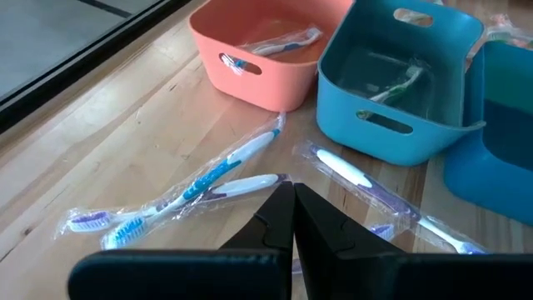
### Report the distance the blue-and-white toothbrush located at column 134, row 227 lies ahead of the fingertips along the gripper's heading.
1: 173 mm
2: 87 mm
2

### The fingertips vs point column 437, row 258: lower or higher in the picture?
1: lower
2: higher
2

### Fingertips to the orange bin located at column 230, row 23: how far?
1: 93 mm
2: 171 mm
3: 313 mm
3

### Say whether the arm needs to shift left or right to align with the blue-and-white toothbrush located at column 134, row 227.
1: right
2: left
2

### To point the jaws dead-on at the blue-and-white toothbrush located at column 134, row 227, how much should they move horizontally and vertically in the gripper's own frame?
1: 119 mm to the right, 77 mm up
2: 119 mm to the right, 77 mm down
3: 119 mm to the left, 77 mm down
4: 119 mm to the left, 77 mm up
3

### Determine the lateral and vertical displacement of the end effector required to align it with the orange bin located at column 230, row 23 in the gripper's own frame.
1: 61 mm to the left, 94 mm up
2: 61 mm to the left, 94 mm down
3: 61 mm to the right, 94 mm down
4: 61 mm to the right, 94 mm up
1

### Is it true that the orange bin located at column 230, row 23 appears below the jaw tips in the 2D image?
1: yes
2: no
2

